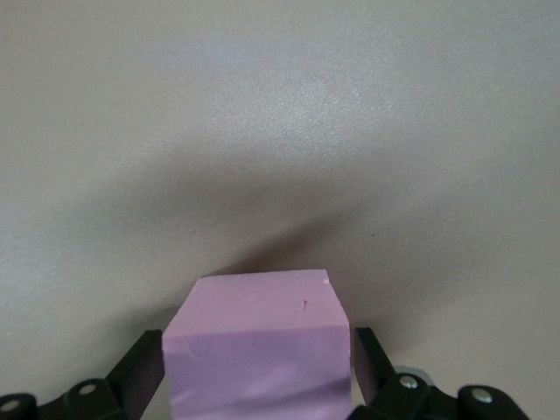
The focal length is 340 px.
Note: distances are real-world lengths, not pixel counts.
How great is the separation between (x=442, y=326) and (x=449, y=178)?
78 millimetres

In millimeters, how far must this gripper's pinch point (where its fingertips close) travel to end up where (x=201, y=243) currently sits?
53

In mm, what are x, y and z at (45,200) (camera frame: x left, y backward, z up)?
(115, -164, 5)

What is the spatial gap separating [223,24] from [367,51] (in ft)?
0.217

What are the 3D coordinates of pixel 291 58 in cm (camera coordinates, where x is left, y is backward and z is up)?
(-0.4, -15.4, 7.0)

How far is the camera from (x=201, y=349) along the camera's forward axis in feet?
0.386

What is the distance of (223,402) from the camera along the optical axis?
12.0 cm

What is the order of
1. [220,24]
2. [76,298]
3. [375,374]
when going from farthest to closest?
1. [76,298]
2. [220,24]
3. [375,374]

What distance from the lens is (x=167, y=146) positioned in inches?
6.31

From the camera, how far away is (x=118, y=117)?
158mm

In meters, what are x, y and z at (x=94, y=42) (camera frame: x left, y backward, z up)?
(0.085, -0.152, 0.077)

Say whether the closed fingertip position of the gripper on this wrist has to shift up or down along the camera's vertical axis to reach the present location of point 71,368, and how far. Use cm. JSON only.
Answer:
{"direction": "down", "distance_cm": 2.4}

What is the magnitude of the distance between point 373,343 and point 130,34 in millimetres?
169

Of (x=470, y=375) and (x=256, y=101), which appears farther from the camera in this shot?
(x=470, y=375)

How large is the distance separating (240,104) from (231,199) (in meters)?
0.045

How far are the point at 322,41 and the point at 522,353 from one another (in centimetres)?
19.0

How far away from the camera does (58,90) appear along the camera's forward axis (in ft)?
0.510

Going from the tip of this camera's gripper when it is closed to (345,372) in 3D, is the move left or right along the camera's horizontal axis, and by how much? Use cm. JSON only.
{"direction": "right", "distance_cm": 3.3}

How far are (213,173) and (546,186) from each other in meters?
0.163

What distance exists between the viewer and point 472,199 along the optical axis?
0.165 meters

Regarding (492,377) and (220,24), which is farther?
(492,377)

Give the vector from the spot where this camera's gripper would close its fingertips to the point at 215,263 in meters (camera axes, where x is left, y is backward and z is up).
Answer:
(0.023, -0.006, 0.033)

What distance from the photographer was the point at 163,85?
156mm

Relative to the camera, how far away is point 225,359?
118mm

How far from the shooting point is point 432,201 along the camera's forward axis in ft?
0.544

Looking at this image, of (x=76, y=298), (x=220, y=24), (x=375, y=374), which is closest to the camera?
(x=375, y=374)
